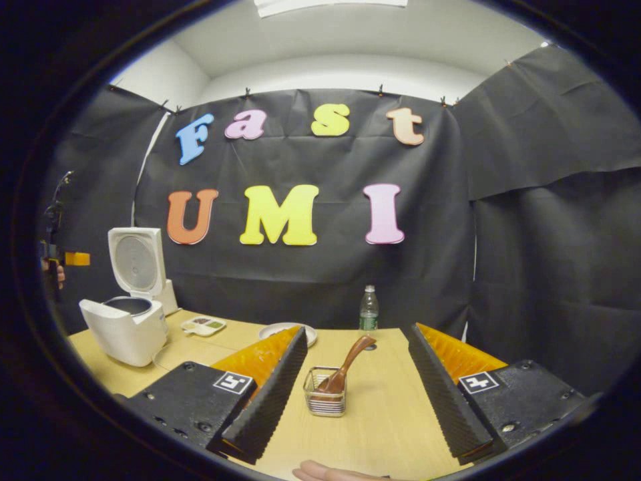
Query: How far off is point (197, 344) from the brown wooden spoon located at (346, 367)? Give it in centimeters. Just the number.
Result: 53.5
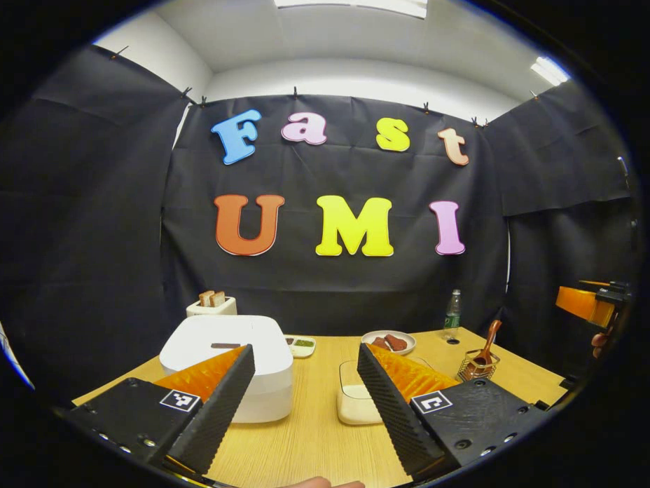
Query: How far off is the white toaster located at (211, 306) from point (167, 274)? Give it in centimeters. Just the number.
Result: 41.8
